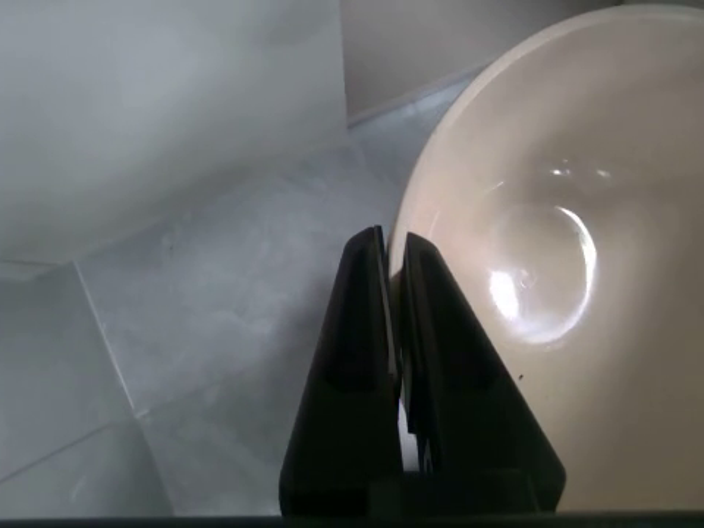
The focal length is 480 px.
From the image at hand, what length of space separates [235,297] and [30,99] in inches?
17.38

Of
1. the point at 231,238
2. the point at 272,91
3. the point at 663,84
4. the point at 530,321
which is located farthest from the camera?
the point at 231,238

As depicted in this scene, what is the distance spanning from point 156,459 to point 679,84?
75.0 centimetres

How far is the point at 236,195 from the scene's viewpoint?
2.327ft

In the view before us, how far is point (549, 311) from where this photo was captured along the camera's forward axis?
168mm

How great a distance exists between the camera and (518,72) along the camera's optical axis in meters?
0.118

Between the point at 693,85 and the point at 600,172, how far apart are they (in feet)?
0.116

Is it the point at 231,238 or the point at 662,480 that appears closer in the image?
the point at 662,480

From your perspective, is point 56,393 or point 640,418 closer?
point 640,418

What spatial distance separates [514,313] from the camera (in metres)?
0.165

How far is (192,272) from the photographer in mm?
702

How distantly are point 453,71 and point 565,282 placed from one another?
1.567 feet

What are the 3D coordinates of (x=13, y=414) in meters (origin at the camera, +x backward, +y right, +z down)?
(-0.480, -0.342, 0.152)

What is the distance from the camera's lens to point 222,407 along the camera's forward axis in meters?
0.692

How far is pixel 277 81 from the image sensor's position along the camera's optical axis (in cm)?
39.8

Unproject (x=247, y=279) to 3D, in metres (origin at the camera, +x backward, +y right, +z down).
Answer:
(-0.702, -0.153, 0.023)

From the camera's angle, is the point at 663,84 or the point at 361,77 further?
the point at 361,77

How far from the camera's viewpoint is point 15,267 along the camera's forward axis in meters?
0.526

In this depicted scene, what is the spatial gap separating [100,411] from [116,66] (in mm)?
491

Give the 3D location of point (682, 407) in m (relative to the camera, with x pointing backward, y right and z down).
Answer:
(-0.150, 0.105, 0.046)

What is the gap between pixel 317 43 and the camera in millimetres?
370

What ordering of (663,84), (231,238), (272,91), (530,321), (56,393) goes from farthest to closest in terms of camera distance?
(231,238) → (56,393) → (272,91) → (530,321) → (663,84)

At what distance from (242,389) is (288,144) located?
363mm
